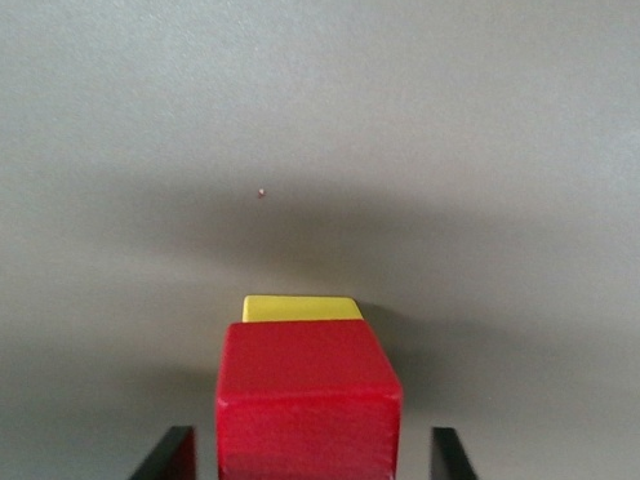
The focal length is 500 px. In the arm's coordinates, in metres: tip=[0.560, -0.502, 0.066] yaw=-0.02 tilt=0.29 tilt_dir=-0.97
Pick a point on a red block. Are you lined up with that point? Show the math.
Red block: at (307, 389)
Where the gripper would land: (313, 447)
Error right in the image ~ -0.002 m
Error up in the image ~ 0.030 m
Image right, in the arm's axes = (cos(yaw), sin(yaw)) = (cos(-0.02), sin(-0.02)) = (1.000, -0.020)
Image up, in the arm's axes = (-sin(yaw), cos(yaw)) = (0.020, 1.000)
Move = error right * image right + error up * image up = -0.002 * (1.000, -0.020) + 0.030 * (0.020, 1.000) = (-0.001, 0.030) m
Goal = tip + move = (0.560, -0.502) + (-0.001, 0.030) = (0.559, -0.472) m
Distance to move = sqrt((-0.001)**2 + 0.030**2) = 0.030 m
Lined up (within 0.02 m)? 0.030 >= 0.02, so no
